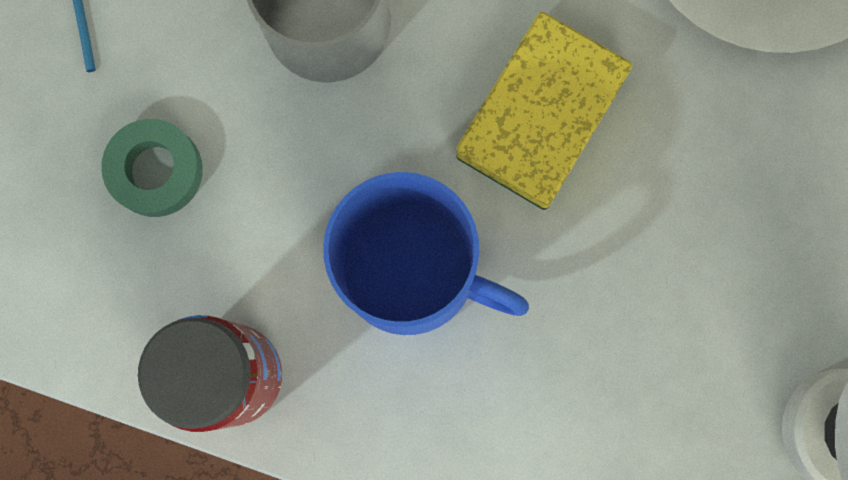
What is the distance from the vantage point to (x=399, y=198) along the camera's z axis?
73.0cm

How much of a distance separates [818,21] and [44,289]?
53.4cm

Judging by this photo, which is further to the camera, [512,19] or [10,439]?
[10,439]

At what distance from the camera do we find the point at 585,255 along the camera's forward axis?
0.753 m

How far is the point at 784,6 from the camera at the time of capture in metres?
0.764

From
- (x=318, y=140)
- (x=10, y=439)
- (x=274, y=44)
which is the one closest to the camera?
(x=274, y=44)

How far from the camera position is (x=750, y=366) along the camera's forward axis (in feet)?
2.433

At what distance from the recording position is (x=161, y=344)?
2.059ft

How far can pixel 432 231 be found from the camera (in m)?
0.753

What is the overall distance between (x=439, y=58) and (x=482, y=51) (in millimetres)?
29

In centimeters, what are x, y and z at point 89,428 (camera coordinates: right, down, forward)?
(-41.0, 23.1, 142.1)

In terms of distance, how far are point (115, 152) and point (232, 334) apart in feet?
0.611

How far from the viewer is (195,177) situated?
747 millimetres

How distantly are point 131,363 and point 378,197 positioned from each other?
0.197m

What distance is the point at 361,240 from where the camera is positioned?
0.753 m

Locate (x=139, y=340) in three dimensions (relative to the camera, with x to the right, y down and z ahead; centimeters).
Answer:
(-18.4, 6.5, 75.2)

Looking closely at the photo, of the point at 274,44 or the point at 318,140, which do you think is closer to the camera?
the point at 274,44

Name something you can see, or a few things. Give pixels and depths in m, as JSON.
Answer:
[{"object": "sponge", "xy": [543, 110], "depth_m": 0.737}]
